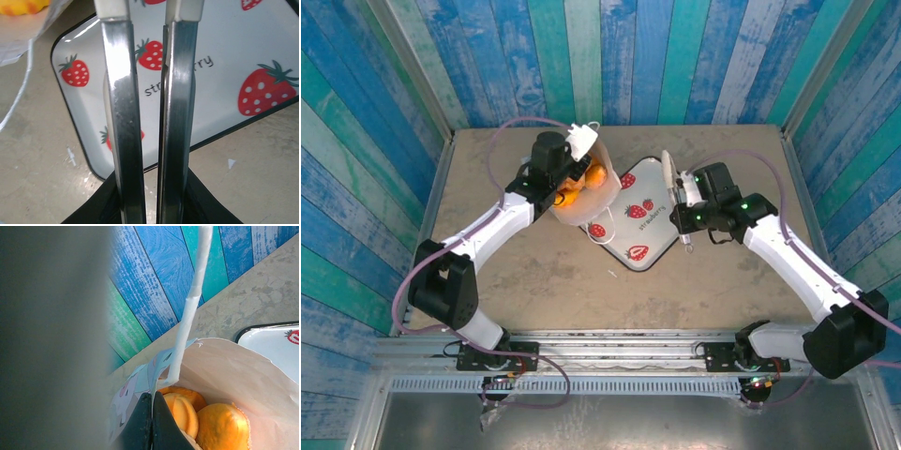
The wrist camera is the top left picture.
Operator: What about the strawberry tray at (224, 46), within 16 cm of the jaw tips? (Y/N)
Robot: N
